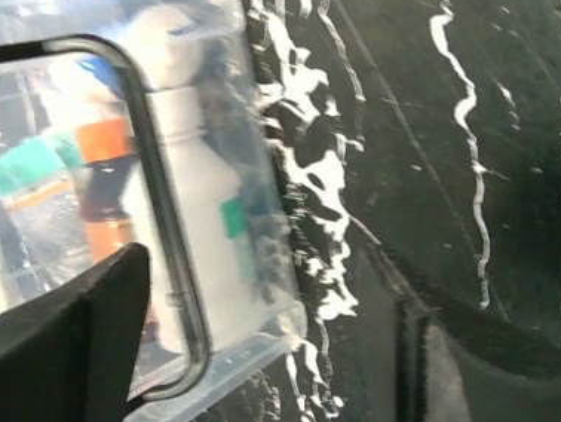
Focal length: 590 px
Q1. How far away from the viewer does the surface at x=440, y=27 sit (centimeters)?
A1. It's about 15.7 centimeters away.

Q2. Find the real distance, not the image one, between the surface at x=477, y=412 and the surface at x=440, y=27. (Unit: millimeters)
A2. roughly 119 millimeters

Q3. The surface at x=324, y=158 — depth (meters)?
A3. Around 0.204 meters.

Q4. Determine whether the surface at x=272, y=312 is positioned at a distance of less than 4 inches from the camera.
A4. No.

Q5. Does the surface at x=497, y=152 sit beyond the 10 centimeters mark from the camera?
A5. Yes.

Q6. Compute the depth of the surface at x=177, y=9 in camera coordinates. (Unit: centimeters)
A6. The surface at x=177, y=9 sits about 20.6 centimeters away.

